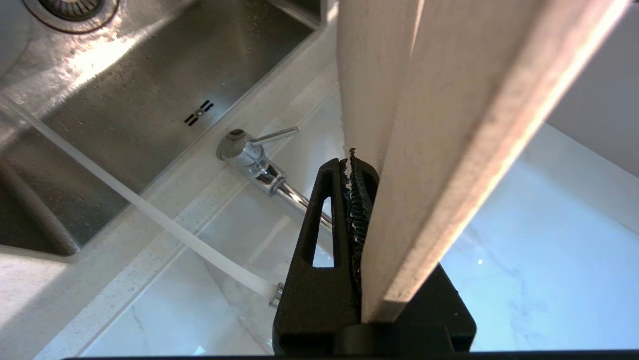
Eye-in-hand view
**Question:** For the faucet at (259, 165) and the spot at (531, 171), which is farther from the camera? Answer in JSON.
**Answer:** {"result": "spot at (531, 171)"}

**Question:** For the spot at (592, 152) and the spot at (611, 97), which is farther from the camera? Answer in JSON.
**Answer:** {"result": "spot at (592, 152)"}

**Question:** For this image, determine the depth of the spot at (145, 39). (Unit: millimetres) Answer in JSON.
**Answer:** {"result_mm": 519}

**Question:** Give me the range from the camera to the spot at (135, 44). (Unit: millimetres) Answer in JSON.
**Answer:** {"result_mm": 513}

